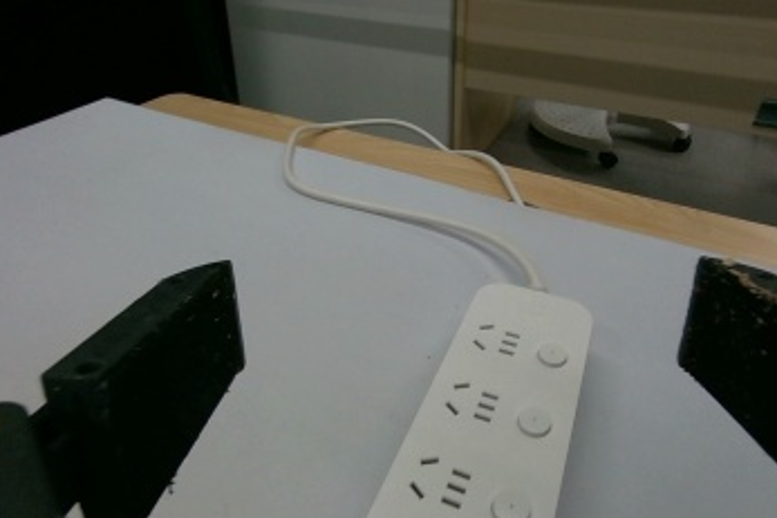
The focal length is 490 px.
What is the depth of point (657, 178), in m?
1.694
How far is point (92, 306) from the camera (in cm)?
32.7
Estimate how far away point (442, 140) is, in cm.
155.6
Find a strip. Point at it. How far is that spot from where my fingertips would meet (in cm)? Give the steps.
Where the fingertips would meet: at (456, 297), depth ≈ 11.2 cm
Strip: at (491, 438), depth ≈ 21.2 cm
Forward = object depth - fingertip depth = 21.2 - 11.2 = 10.0 cm
Right of the fingertips ≈ 2.3 cm
Down from the fingertips ≈ 6.7 cm
Total distance = sqrt(forward^2 + right^2 + down^2) = sqrt(10.0^2 + 2.3^2 + 6.7^2) = 12.3 cm
